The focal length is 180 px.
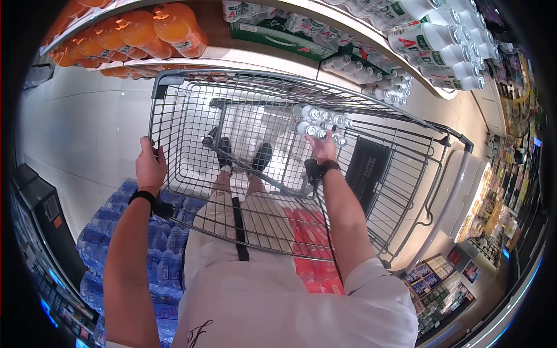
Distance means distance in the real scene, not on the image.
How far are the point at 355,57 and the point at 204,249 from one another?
72.5 cm

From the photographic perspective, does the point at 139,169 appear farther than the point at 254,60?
No

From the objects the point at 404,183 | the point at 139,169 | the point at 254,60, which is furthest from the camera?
the point at 254,60

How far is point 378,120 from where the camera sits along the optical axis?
1.268 m

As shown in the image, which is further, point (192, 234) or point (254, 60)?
point (254, 60)

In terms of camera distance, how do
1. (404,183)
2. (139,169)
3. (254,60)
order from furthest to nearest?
(254,60), (404,183), (139,169)

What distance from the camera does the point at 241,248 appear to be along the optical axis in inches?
15.72

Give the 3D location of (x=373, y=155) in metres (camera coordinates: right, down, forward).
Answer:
(0.306, -0.058, 0.539)

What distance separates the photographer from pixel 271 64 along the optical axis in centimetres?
54.7

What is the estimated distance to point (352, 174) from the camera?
61.8cm

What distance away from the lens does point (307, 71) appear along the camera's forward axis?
576 mm

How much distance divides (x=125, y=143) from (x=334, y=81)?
155.7cm

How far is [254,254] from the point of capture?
1.299 ft

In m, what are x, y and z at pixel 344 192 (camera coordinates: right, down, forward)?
(0.152, 0.048, 0.417)

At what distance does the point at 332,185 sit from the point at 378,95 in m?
0.417

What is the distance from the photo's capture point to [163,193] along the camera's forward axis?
1033mm

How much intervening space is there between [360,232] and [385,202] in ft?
0.750

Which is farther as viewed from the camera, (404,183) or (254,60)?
(254,60)

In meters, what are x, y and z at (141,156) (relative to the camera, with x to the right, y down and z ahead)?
(-0.310, -0.037, 0.303)

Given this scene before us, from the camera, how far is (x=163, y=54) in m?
0.421

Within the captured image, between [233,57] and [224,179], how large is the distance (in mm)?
790

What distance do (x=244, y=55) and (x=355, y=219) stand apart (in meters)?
0.609

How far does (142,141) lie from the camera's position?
0.301 m
